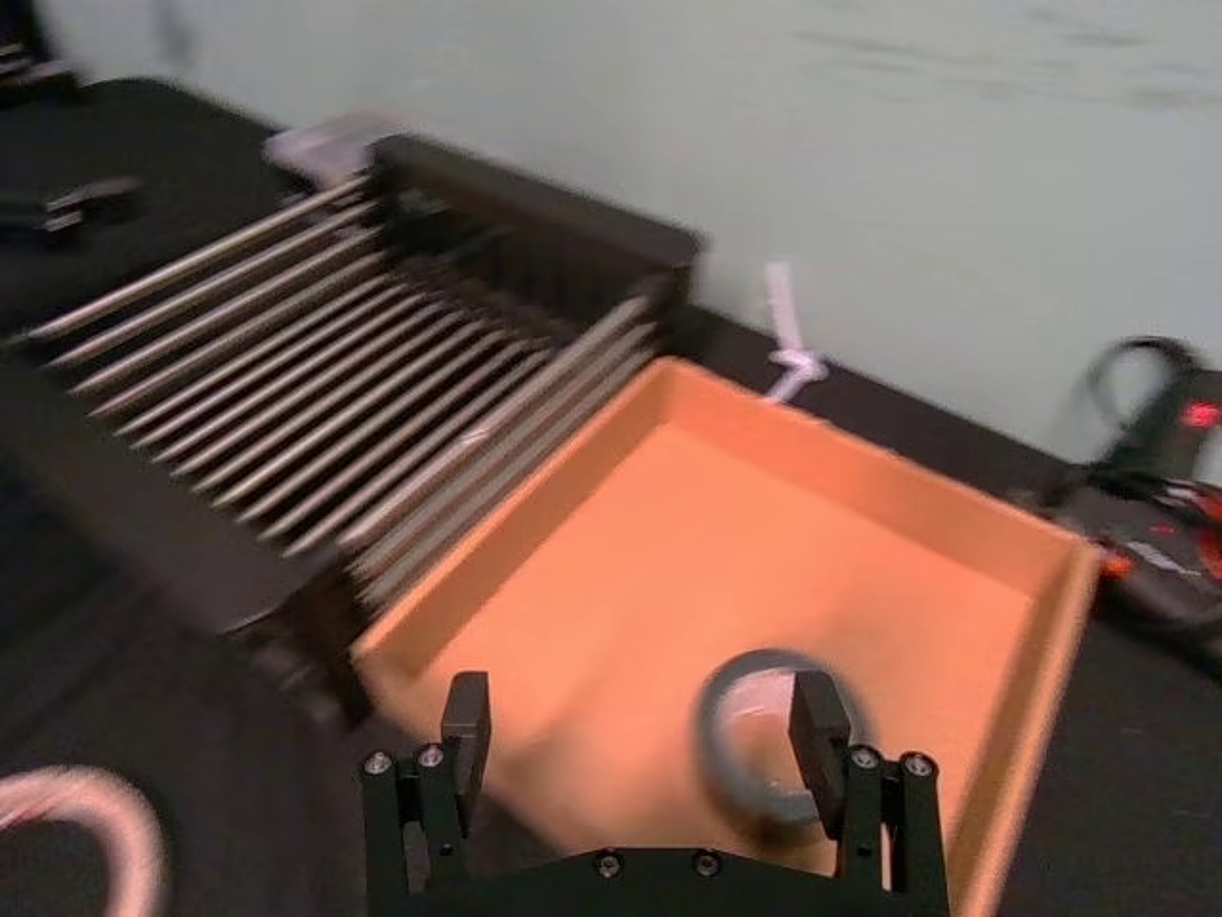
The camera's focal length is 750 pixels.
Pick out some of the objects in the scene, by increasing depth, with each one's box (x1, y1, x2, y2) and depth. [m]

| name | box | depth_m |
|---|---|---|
| gray tape roll | [695, 650, 861, 829] | 0.260 |
| black red electronic device | [1043, 338, 1222, 667] | 0.298 |
| black clamp | [0, 178, 143, 245] | 0.311 |
| orange box | [353, 359, 1098, 917] | 0.345 |
| black roller conveyor | [0, 136, 699, 718] | 0.381 |
| white zip tie | [764, 262, 829, 403] | 0.412 |

